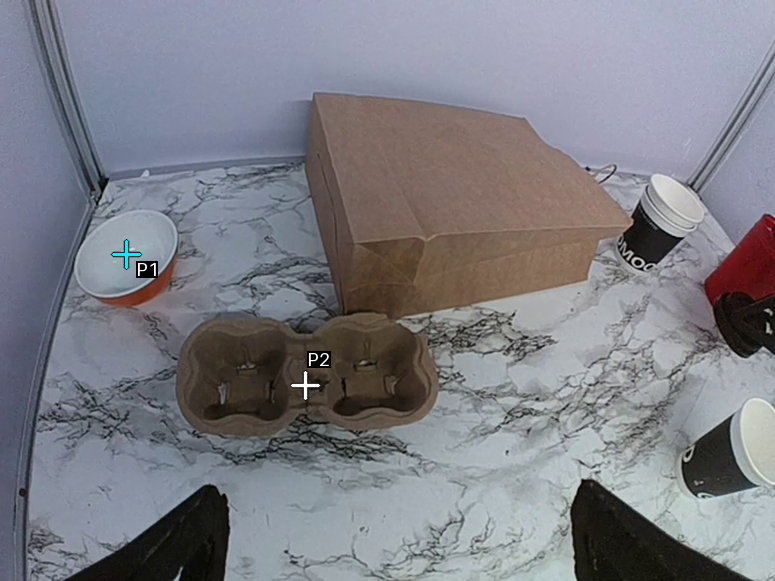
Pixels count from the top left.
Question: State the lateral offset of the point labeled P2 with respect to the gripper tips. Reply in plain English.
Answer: That's 2.8 inches left.

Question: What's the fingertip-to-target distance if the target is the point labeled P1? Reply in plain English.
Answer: roughly 16.6 inches

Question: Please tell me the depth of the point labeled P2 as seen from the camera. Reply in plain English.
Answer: 12.3 inches or so.

